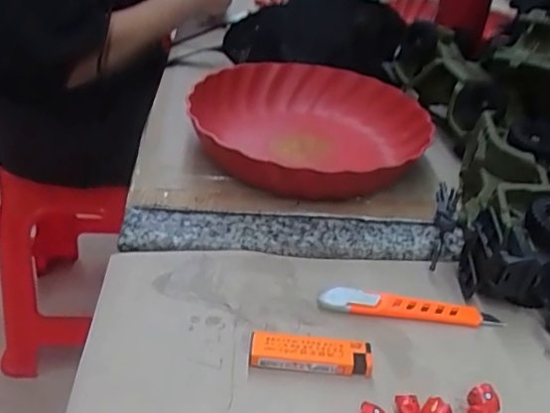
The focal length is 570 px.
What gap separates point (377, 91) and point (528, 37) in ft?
0.552

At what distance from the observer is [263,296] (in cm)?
43.3

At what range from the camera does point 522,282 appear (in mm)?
418

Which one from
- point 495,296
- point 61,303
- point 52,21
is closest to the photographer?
point 495,296

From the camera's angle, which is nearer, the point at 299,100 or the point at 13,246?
the point at 299,100

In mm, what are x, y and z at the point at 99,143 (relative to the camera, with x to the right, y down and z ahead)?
(-257, -93, 835)

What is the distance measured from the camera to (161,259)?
45.6 cm

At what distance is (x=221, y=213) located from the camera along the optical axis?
50.4 centimetres

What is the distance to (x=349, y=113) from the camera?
0.664m

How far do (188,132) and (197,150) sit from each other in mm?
39

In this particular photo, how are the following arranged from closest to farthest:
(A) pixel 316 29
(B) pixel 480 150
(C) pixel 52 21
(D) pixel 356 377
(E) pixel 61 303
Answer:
1. (D) pixel 356 377
2. (B) pixel 480 150
3. (A) pixel 316 29
4. (C) pixel 52 21
5. (E) pixel 61 303

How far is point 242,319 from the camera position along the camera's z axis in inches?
16.22

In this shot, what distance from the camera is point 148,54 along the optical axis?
843 mm

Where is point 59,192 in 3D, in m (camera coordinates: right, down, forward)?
(-0.391, -0.026, 1.028)

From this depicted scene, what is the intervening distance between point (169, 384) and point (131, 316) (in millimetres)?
65

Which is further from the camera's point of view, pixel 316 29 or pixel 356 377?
pixel 316 29

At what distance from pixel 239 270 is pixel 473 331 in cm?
18.3

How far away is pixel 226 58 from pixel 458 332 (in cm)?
51.3

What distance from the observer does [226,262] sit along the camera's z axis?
459 millimetres

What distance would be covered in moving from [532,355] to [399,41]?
0.408 metres

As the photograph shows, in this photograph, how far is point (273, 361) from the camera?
1.224ft

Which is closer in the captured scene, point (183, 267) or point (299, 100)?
point (183, 267)

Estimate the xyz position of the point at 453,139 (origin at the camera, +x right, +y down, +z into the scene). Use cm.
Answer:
(20.5, -7.7, 65.3)
